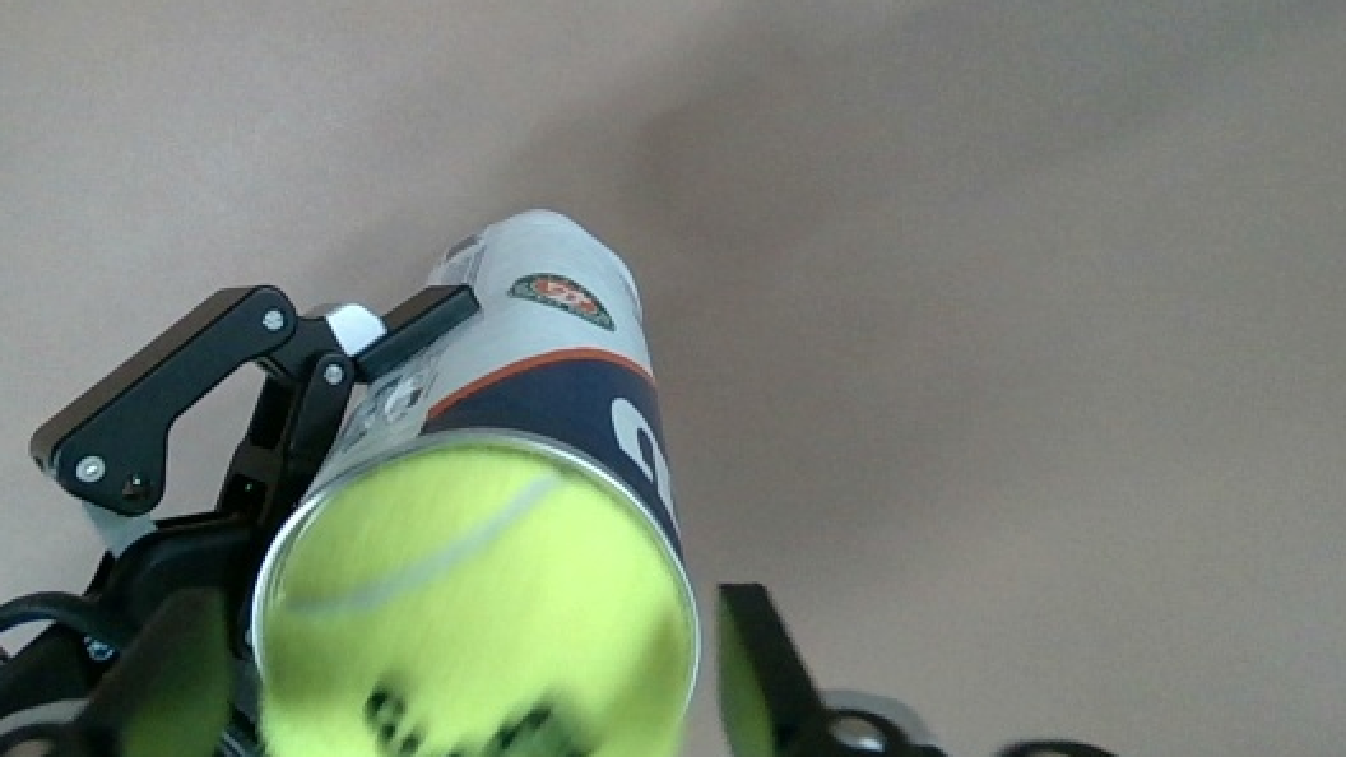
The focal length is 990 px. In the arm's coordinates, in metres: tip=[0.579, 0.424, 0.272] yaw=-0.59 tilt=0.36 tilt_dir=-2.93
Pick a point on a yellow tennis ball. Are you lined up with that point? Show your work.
Yellow tennis ball: pixel (480, 666)
Spot straight below the gripper: (471, 617)
Gap right in the picture ≈ 0.008 m
Gap up in the picture ≈ 0.009 m, after correcting for the viewing angle (in raw pixels, the point is below the landing spot)
Picture right, in the arm's axes = (cos(yaw), sin(yaw)) = (cos(-0.59), sin(-0.59)) = (0.831, -0.556)
Picture up, in the arm's axes = (-sin(yaw), cos(yaw)) = (0.556, 0.831)
Move = gap right × picture right + gap up × picture up = 0.008 × (0.831, -0.556) + 0.009 × (0.556, 0.831) = (0.012, 0.003) m
Goal = tip + move = (0.579, 0.424) + (0.012, 0.003) = (0.591, 0.427) m
Distance to move = √(0.012² + 0.003²) = 0.012 m
Lined up (within 0.02 m)? 0.012 < 0.02, so yes
